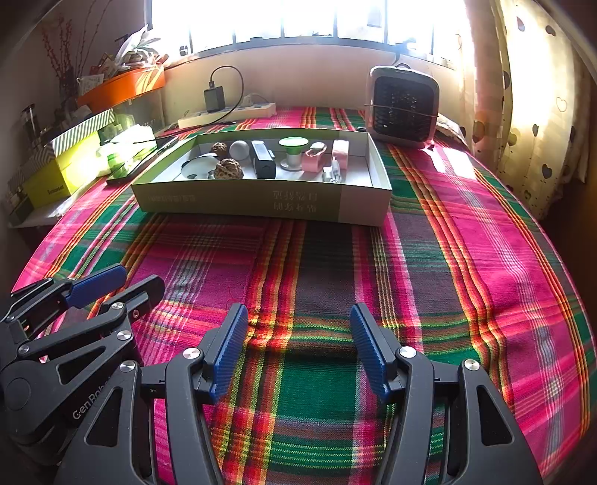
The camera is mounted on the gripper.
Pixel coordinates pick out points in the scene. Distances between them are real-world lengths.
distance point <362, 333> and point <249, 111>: Point <249, 111> lies at a distance from point <362, 333> of about 20.8 in.
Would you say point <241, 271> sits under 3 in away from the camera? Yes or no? no
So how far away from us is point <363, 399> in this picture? Point <363, 399> lies at roughly 3.6 in from the camera.
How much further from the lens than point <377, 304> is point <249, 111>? Relative to the camera, point <249, 111> is deeper than point <377, 304> by 12.8 in.
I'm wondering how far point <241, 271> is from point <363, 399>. Point <363, 399> and point <241, 271> are 4.3 in apart.
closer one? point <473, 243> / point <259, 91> Of point <473, 243> and point <259, 91>, nearest the camera position is point <473, 243>.
